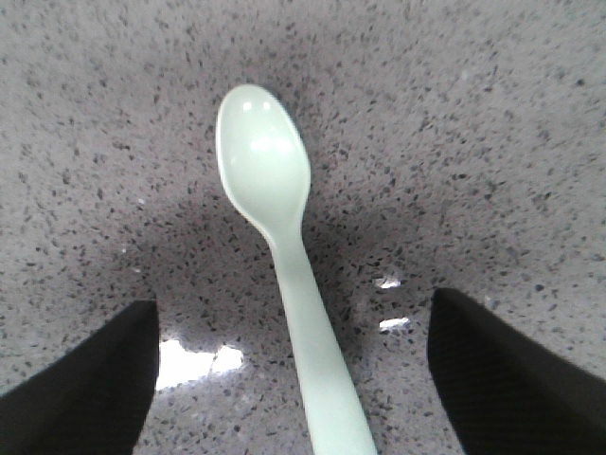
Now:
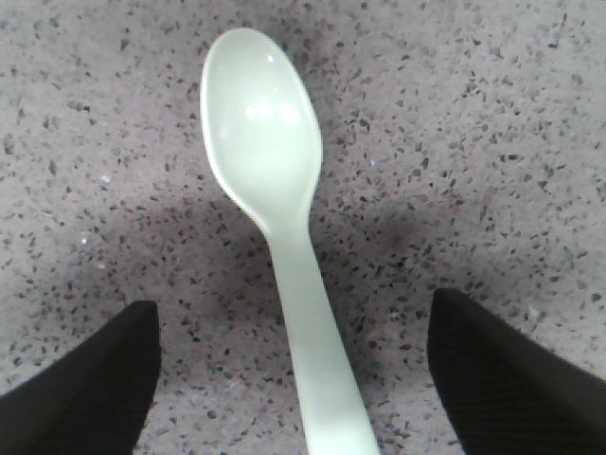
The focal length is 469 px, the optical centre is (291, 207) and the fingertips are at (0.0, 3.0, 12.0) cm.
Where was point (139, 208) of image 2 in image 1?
[167, 223]
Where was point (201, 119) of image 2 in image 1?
[216, 154]
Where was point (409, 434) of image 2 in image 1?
[391, 407]
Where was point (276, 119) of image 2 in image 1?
[274, 151]
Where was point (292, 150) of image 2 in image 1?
[286, 174]
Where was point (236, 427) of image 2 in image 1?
[247, 403]
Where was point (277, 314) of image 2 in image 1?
[278, 307]
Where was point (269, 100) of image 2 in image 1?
[268, 136]
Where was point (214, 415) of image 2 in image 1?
[229, 393]
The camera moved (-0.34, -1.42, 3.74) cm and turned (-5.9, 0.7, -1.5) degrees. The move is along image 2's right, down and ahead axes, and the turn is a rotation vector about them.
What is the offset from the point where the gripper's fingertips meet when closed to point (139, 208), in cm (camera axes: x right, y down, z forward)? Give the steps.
In image 1: (167, 223)
Lens distortion: small
With the camera's turn undone = (167, 223) rotated by (5.9, -0.7, 1.5) degrees = (161, 171)
Parallax in y = 171 − 208 = -37 px
Pixels from centre = 171 − 207 = -36 px
Depth = (focal length × move down − pixels from centre × move ahead) ÷ parallax = (469 × (-1.42) − (-36) × 3.74) ÷ (-37) = (-665.98 − (-134.64)) ÷ (-37) = -531.34 ÷ (-37) = 14.4 cm
Right of the camera = (x − centre x) × depth ÷ focal length = (139 − 291) × 14.4 ÷ 469 = -4.7 cm
Down from the camera = (y − centre y) × depth ÷ focal length = (208 − 207) × 14.4 ÷ 469 = 0.0 cm
Offset = (right, down, depth) − fingertips = (-4.7, 0.0, 14.4) − (0.0, 3.0, 12.0) = (-4.7, -3.0, 2.4) cm
If I closed now, would that point be between the fingertips? no
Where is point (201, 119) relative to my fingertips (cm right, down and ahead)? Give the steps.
In image 1: (216, 154)
Lens distortion: small, but the parallax is too slight for a reliable depth
Depth ≈ 13.9 cm
Right of the camera = (x − centre x) × depth ÷ focal length = (201 − 291) × 13.9 ÷ 469 = -2.7 cm
Down from the camera = (y − centre y) × depth ÷ focal length = (119 − 207) × 13.9 ÷ 469 = -2.6 cm
Offset = (right, down, depth) − fingertips = (-2.7, -2.6, 13.9) − (0.0, 3.0, 12.0) = (-2.7, -5.6, 1.9) cm
If I closed now, would that point be between the fingertips? no
